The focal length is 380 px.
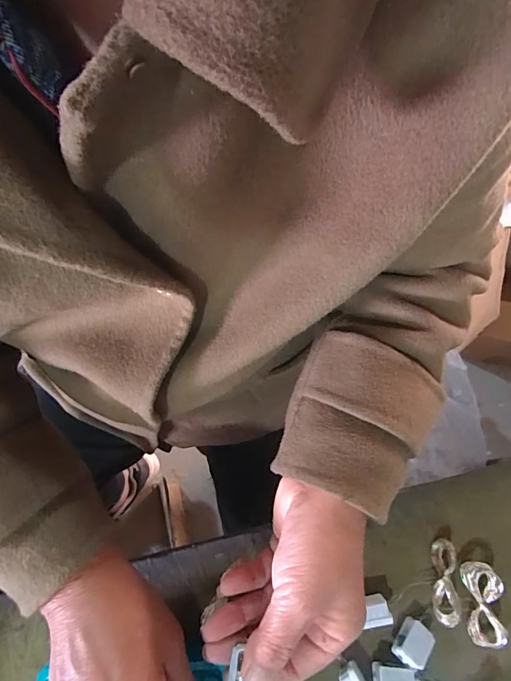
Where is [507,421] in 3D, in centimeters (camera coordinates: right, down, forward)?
(65.6, 21.1, 99.4)

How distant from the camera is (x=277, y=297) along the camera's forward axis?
0.693ft

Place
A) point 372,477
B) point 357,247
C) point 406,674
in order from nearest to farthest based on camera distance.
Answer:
point 357,247
point 372,477
point 406,674

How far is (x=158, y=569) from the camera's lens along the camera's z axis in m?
0.303

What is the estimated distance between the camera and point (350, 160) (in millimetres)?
173

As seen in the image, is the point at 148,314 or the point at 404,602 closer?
the point at 148,314

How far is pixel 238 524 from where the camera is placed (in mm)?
471

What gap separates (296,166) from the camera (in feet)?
0.585

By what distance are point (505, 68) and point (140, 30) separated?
12.5 cm

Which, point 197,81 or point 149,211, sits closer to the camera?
point 197,81

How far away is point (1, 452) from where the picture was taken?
0.794 ft

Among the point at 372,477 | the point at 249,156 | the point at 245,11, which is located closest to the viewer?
the point at 245,11

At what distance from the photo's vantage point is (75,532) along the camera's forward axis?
0.242 metres

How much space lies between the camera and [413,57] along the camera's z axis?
0.141m

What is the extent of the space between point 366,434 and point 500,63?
18.3 cm

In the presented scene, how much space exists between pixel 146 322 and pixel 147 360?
24mm

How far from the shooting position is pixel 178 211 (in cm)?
16.5

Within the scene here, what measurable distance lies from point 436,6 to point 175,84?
9.3 cm

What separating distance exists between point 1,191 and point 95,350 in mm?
131

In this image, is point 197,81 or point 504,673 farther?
point 504,673

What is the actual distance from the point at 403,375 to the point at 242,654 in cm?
19.1

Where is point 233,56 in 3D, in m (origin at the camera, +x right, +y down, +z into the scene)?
(-0.005, -0.068, 0.092)

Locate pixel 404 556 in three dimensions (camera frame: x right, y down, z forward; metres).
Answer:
(0.118, 0.171, 0.303)
